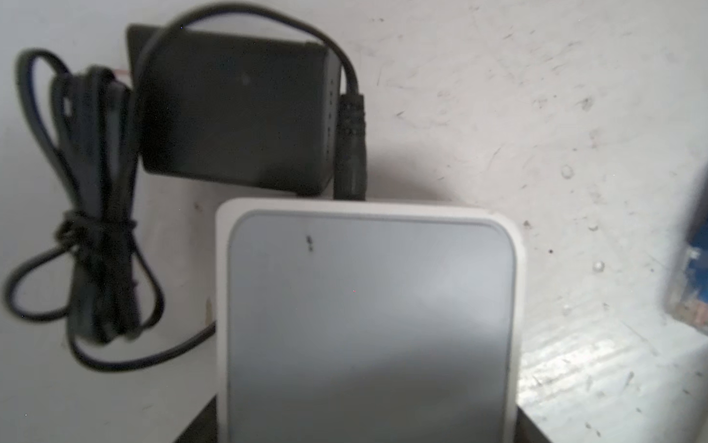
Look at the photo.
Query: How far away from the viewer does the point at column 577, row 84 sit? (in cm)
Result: 10.1
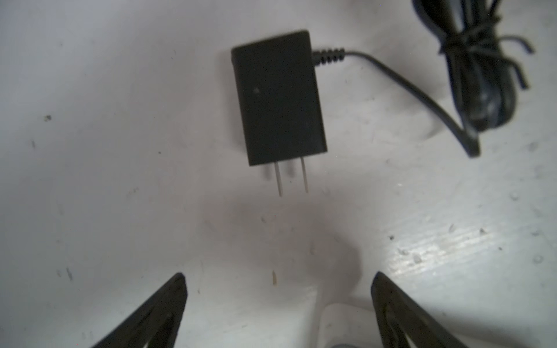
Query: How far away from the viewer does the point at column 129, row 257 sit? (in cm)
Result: 13.5
